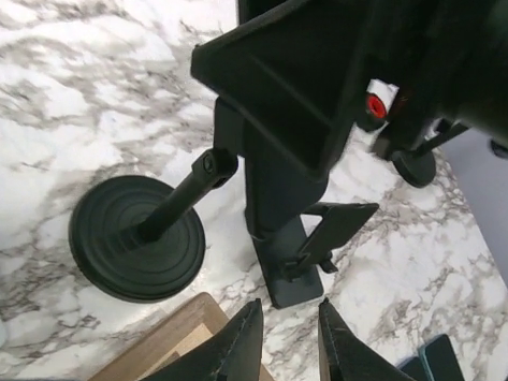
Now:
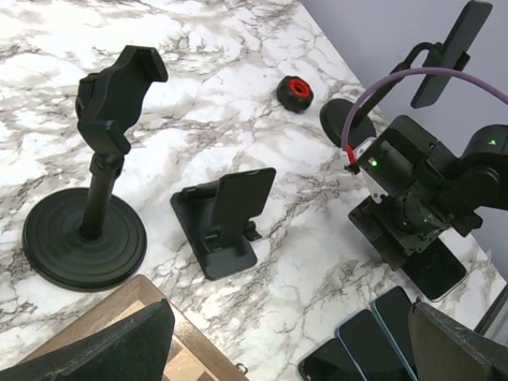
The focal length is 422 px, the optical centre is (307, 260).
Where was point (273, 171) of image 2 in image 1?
[377, 207]
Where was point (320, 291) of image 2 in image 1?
[376, 331]
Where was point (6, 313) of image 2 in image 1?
[66, 327]
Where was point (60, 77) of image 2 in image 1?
[145, 50]
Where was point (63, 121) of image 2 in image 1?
[144, 102]
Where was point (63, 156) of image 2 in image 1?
[141, 143]
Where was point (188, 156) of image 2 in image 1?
hidden
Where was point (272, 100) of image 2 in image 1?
hidden
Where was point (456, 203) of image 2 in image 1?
moved
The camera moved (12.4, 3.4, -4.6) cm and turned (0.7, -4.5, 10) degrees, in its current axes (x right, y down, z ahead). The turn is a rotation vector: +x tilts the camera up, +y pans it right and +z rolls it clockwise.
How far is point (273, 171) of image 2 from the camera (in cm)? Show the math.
Same point in image 1: (377, 207)
Lens distortion: small
Corrected for the turn = (377, 207) rotated by (-0.7, 4.5, -10) degrees = (401, 197)
Shift in x = 401 - 273 = 128 px
Pixels from centre = 401 - 307 = 94 px
Depth = (focal length · move right - pixels from centre · move ahead) / shift = (422 · 12.4 - 94 · (-4.6)) / 128 = (5232.8 - (-432.4)) / 128 = 5665.2 / 128 = 44.3 cm
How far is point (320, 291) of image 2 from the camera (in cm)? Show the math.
Same point in image 1: (376, 331)
Lens distortion: small
Corrected for the turn = (376, 331) rotated by (-0.7, 4.5, -10) degrees = (423, 321)
Shift in x = 423 - 320 = 103 px
Pixels from centre = 423 - 307 = 116 px
Depth = (focal length · move right - pixels from centre · move ahead) / shift = (422 · 12.4 - 116 · (-4.6)) / 103 = (5232.8 - (-533.6)) / 103 = 5766.4 / 103 = 56.0 cm
